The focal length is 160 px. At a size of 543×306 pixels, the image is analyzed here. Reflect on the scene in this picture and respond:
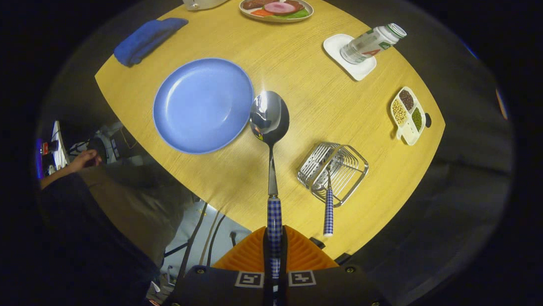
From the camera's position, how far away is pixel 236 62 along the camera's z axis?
0.965ft

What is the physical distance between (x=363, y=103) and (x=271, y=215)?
1.176 ft

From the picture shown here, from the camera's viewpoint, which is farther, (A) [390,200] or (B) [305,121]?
(A) [390,200]

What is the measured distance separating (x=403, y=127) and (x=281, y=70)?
0.353 m

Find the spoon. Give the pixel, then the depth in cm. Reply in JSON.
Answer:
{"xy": [270, 123], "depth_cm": 16.5}

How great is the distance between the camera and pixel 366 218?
0.360m

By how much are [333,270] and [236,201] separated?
0.956ft

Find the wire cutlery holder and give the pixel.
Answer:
[333,171]

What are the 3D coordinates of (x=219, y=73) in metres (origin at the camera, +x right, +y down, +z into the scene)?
(-0.105, -0.186, 0.284)

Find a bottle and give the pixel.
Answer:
[373,43]

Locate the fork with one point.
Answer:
(328,205)

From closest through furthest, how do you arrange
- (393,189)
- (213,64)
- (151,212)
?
(213,64), (151,212), (393,189)

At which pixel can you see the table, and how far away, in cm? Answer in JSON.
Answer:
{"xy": [298, 94], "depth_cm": 31.4}

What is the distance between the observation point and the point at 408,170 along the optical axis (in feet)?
1.193

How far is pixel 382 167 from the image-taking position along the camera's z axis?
352mm

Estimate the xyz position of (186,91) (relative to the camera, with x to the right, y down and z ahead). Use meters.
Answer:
(-0.176, -0.150, 0.283)

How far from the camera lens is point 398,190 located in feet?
1.197

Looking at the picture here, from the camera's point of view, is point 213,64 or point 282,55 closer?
point 213,64

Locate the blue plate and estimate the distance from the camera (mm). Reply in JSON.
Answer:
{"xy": [201, 106], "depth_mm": 294}

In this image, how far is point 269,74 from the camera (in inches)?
11.97

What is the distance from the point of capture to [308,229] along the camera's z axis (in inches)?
13.62

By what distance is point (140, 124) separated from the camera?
11.23 inches

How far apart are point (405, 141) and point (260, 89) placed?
1.391ft
